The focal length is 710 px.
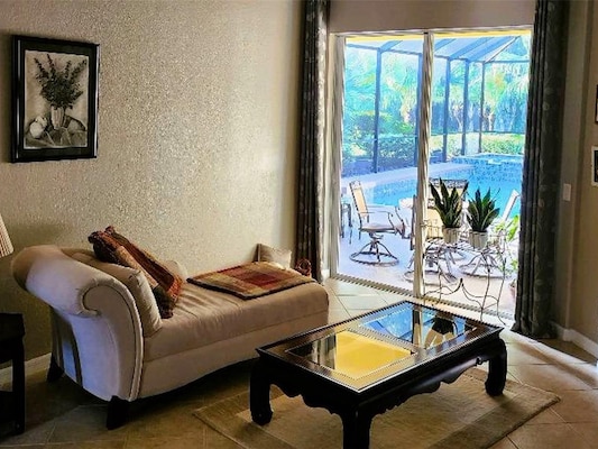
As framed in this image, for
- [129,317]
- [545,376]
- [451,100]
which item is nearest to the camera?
[129,317]

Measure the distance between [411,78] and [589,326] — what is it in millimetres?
2554

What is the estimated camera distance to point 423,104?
6140mm

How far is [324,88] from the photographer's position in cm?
648

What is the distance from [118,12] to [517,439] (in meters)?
3.51

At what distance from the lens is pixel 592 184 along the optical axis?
4.99m

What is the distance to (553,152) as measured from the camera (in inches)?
204

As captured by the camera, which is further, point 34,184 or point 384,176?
point 384,176

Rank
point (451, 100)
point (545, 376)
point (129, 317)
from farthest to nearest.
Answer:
point (451, 100)
point (545, 376)
point (129, 317)

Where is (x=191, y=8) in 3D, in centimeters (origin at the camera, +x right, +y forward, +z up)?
(-78, 510, 156)

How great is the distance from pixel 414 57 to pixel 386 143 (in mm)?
788

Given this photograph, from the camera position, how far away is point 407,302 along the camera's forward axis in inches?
185

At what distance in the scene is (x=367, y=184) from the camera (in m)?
6.70

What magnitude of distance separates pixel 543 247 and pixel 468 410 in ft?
5.67

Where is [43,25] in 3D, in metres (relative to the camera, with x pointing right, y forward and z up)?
(-1.51, 4.16, 1.17)

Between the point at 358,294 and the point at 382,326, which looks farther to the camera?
the point at 358,294

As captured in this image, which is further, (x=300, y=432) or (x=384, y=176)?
(x=384, y=176)

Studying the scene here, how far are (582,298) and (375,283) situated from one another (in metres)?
2.03

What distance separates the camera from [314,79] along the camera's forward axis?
6277 mm

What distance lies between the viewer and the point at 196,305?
4.21 metres

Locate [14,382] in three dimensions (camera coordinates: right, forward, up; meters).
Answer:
(-1.44, 3.55, -0.79)

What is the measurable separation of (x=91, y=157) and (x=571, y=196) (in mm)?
3363

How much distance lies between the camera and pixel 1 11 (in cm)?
394
